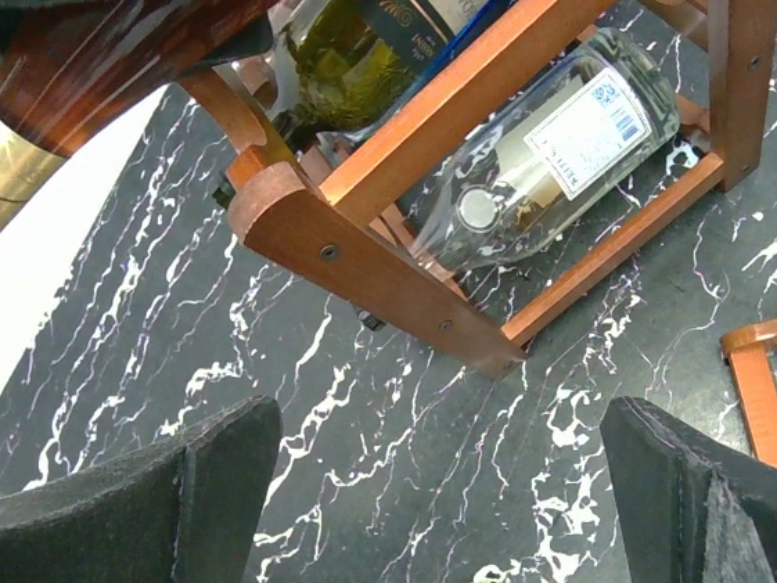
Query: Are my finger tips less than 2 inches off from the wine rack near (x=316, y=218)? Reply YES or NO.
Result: NO
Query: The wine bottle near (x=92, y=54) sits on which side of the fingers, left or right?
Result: left
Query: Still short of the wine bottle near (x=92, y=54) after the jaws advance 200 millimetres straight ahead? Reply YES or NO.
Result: NO
